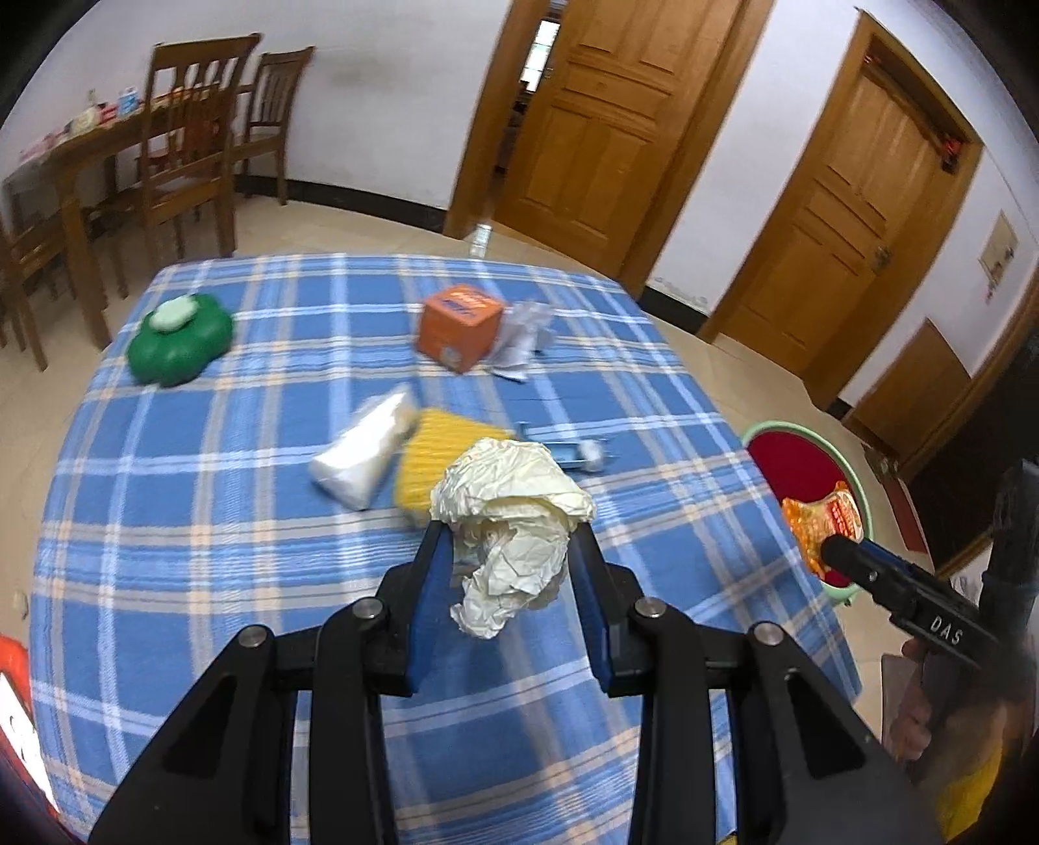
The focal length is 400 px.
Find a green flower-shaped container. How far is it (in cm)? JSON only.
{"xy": [175, 356], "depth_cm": 19.5}
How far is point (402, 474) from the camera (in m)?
0.17
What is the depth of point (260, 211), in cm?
156.2
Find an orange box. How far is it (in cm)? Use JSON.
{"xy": [460, 321], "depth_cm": 26.1}
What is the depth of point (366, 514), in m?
0.20
